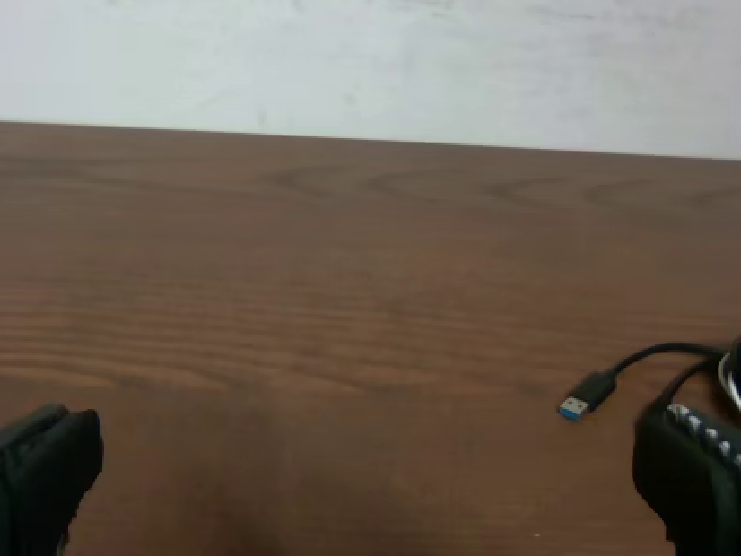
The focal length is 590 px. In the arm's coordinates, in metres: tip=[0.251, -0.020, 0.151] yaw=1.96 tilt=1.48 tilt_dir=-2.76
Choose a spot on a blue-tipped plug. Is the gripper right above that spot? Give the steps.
Blue-tipped plug: at (585, 397)
Where the gripper would land: below the picture
Gap right in the picture ≈ 0.133 m
Gap up in the picture ≈ 0.166 m
Picture right, in the arm's axes = (cos(yaw), sin(yaw)) = (cos(1.96), sin(1.96)) = (-0.379, 0.925)
Picture up, in the arm's axes = (-sin(yaw), cos(yaw)) = (-0.925, -0.379)
Move = gap right × picture right + gap up × picture up = 0.133 × (-0.379, 0.925) + 0.166 × (-0.925, -0.379) = (-0.204, 0.060) m
New position = tip + move = (0.251, -0.020) + (-0.204, 0.060) = (0.047, 0.040) m
Length of the move = √((-0.204)² + 0.060²) = 0.213 m
Lined up (within 0.02 m)? 0.213 ≥ 0.02, so no
